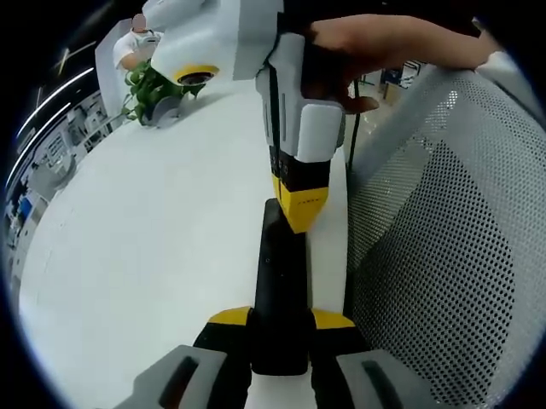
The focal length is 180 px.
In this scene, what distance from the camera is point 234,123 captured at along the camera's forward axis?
336 millimetres

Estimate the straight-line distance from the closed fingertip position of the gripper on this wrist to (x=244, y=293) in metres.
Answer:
0.029

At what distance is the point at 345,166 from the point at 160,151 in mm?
346

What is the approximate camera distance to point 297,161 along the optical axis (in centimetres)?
8.9

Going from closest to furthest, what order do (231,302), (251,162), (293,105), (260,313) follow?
(293,105) → (260,313) → (231,302) → (251,162)

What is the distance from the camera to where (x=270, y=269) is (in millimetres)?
117

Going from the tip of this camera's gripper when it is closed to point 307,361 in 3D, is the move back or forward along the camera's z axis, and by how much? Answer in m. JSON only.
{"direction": "back", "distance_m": 0.044}

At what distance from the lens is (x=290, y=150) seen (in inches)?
3.27

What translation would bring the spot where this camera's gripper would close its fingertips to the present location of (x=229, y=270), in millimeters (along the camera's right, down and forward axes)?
(-41, -7, 18)

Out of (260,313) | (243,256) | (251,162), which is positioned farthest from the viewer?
(251,162)

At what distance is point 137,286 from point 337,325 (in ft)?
0.580

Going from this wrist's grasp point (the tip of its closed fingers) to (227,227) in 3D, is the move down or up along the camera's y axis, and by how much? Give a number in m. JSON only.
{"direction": "up", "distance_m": 0.042}

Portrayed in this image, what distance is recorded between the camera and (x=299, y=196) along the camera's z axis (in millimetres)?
105

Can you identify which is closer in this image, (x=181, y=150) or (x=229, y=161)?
(x=229, y=161)

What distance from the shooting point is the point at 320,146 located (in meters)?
0.078

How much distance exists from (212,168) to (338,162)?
17.4 cm

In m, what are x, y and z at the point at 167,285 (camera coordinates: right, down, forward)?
(-0.103, 0.059, 0.130)

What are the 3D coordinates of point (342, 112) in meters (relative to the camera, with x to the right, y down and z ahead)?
(0.027, -0.047, 0.067)

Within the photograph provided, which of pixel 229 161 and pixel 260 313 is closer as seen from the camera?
pixel 260 313

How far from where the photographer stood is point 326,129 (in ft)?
0.235

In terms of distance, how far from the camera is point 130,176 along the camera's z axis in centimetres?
24.0

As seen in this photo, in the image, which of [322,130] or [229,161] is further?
[229,161]

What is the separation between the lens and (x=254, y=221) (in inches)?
6.83

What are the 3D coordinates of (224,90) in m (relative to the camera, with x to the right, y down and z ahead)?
(-0.260, -0.578, 0.631)

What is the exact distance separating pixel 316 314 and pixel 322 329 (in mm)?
13

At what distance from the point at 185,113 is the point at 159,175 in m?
0.356

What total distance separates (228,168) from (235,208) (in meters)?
0.079
